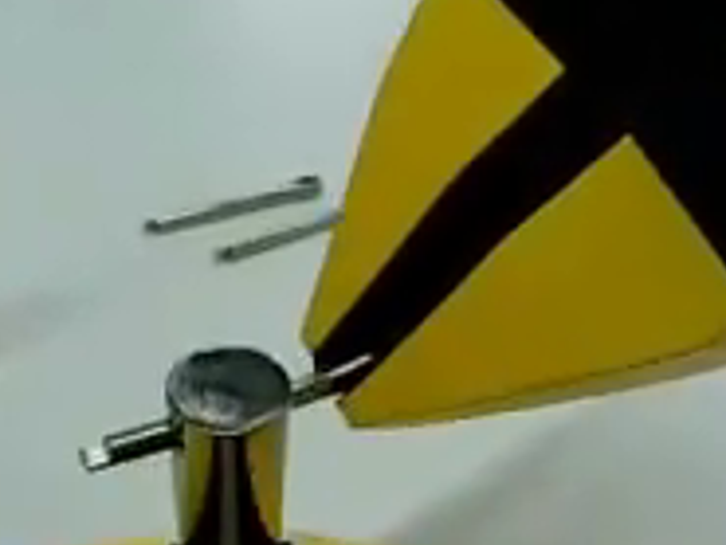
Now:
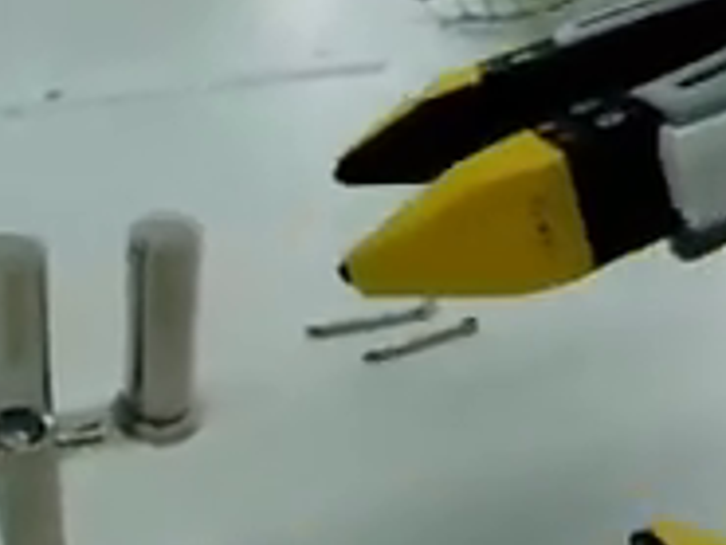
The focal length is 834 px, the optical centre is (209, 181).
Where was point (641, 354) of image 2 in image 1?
hidden
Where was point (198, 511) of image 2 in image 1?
out of view
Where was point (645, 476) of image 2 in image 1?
[619, 400]
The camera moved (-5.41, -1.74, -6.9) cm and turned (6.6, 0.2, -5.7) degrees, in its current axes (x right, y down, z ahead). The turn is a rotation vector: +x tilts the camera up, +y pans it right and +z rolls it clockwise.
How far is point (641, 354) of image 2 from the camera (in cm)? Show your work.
Match in image 1: hidden, so can't triangulate
Depth ≈ 28.8 cm
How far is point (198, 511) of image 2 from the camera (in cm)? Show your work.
Match in image 1: out of view, so can't triangulate
Depth ≈ 21.0 cm
